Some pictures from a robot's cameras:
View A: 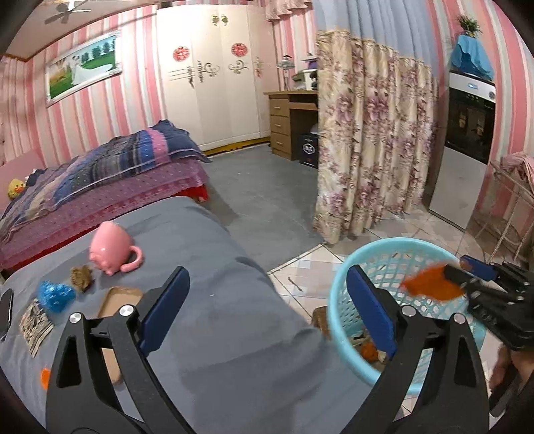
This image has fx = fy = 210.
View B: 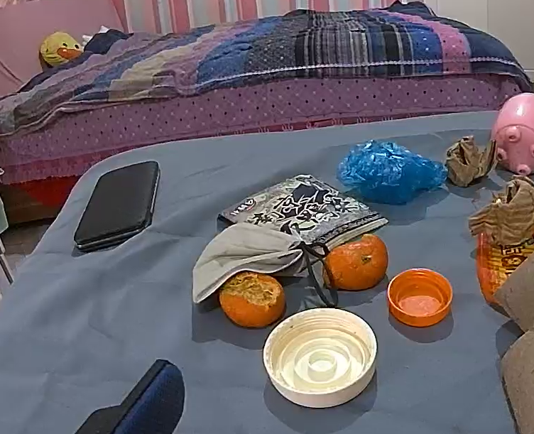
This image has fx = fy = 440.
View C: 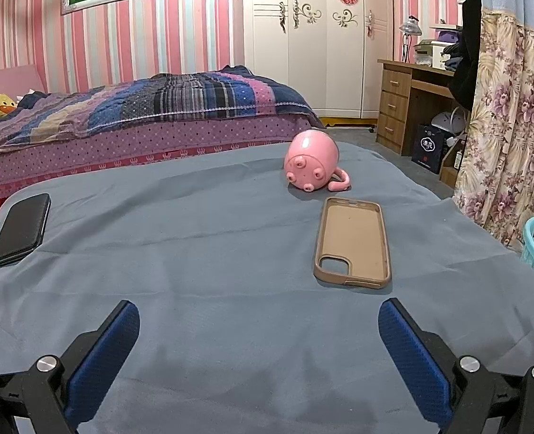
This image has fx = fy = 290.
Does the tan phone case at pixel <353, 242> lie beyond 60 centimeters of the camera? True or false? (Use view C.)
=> false
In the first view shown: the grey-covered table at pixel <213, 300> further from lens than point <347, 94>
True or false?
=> false
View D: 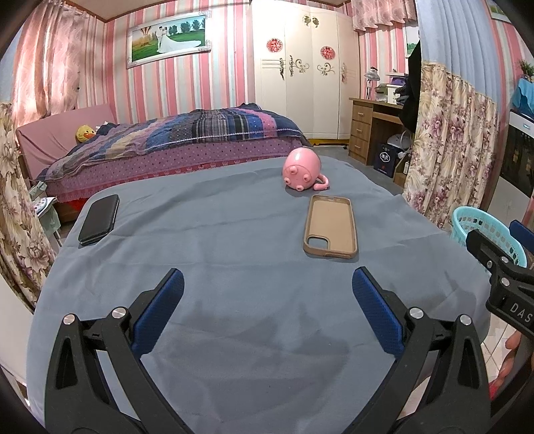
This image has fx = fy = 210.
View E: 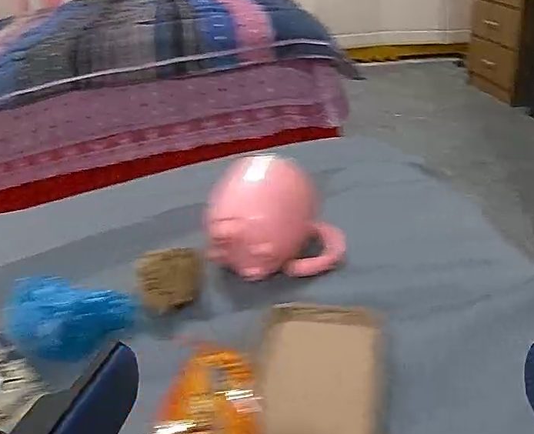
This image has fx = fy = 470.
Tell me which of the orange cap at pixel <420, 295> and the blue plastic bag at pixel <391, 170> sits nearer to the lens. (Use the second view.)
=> Looking at the orange cap at pixel <420, 295> and the blue plastic bag at pixel <391, 170>, what sits nearer the lens is the orange cap.
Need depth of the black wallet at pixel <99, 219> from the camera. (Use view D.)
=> The camera depth at the black wallet at pixel <99, 219> is 30.9 centimeters.
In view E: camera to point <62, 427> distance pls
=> The z-distance from the camera to point <62, 427> is 7.8 centimeters.
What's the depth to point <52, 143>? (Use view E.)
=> Relative to the camera, point <52, 143> sits at a depth of 115.4 centimeters.
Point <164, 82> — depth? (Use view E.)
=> Measured from the camera, point <164, 82> is 114.3 centimeters away.
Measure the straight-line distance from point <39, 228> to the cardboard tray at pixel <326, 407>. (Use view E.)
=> Measured in 3D, the distance from point <39, 228> to the cardboard tray at pixel <326, 407> is 33.2 centimeters.
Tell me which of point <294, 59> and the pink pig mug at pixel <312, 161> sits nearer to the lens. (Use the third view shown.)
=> Of point <294, 59> and the pink pig mug at pixel <312, 161>, the shallower in depth is the pink pig mug at pixel <312, 161>.
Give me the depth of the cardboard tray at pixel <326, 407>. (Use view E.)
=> The camera depth at the cardboard tray at pixel <326, 407> is 25.3 centimeters.
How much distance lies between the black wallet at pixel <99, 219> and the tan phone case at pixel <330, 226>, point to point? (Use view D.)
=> A straight line from the black wallet at pixel <99, 219> to the tan phone case at pixel <330, 226> would be 43.0 centimeters long.
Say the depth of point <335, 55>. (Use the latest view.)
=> Point <335, 55> is at a depth of 117.4 centimeters.
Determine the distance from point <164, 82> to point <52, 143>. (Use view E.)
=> Point <164, 82> and point <52, 143> are 34.2 centimeters apart.
